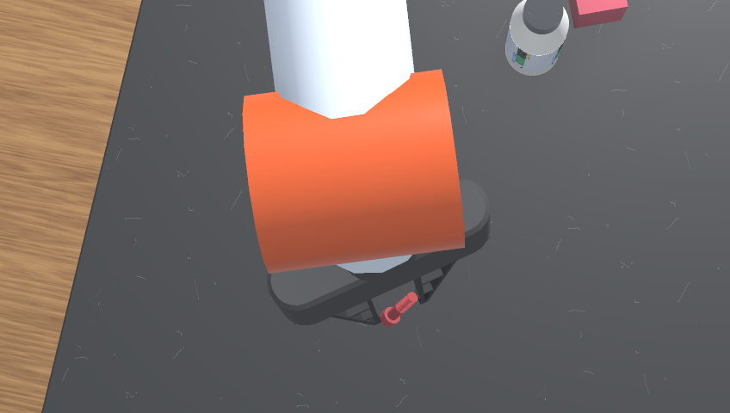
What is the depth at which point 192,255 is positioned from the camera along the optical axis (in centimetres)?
111.4

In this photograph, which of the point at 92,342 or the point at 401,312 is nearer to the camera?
the point at 401,312

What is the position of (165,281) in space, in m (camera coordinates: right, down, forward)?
(-0.165, 0.062, 1.112)

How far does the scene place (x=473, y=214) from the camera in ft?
2.45

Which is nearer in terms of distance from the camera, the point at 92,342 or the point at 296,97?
the point at 296,97

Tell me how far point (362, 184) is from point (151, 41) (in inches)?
23.71

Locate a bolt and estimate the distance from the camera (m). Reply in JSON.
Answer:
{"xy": [395, 311], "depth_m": 0.912}

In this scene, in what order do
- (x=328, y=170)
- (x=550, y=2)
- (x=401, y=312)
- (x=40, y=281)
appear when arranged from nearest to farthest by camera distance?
(x=328, y=170) → (x=401, y=312) → (x=550, y=2) → (x=40, y=281)

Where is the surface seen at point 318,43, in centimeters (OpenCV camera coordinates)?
(-2.0, -7.1, 58.7)

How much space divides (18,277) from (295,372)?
1030 millimetres

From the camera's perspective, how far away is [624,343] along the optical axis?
1.09 m

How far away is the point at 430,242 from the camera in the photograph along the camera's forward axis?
1.980ft

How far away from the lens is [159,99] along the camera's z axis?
1134mm

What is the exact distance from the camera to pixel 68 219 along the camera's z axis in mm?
2024

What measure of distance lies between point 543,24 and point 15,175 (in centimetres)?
122.6

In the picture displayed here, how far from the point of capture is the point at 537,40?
3.388 ft

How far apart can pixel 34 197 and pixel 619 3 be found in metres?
1.19

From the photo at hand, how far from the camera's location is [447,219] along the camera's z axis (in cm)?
59.2
